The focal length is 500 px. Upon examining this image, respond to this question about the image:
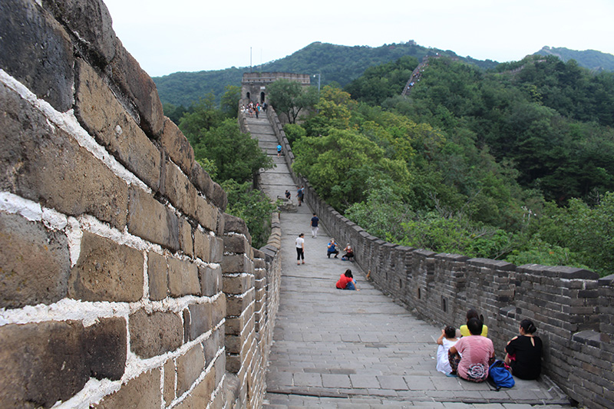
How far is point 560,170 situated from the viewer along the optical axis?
42812 millimetres

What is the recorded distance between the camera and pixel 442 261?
9008 mm

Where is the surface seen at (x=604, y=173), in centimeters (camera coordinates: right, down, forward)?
(2352, -249, 3988)

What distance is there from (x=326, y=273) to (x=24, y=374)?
1414 centimetres

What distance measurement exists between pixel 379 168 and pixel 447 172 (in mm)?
12727

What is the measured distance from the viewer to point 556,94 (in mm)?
62500

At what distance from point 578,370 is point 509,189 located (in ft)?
110

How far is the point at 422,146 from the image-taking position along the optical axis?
37.0 metres

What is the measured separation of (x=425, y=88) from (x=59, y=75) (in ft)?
198

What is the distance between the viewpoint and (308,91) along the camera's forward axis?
4081 centimetres

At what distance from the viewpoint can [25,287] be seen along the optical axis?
0.76 metres

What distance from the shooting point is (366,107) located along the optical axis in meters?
44.5

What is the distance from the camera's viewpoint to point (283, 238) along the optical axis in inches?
778

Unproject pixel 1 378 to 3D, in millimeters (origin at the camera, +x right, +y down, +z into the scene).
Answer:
(-422, 241, 697)

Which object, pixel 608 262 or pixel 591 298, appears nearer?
pixel 591 298

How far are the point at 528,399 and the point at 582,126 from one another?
172 ft

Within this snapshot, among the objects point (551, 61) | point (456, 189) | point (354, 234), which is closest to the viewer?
point (354, 234)

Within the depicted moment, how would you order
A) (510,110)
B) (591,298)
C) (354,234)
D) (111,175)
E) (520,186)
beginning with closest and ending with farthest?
(111,175) → (591,298) → (354,234) → (520,186) → (510,110)

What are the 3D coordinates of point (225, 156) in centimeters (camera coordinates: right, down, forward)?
(-378, -220, 2331)

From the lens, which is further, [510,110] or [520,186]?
[510,110]

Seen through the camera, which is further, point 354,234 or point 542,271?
point 354,234

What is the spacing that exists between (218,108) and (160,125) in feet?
159

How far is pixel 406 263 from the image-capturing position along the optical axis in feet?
36.6
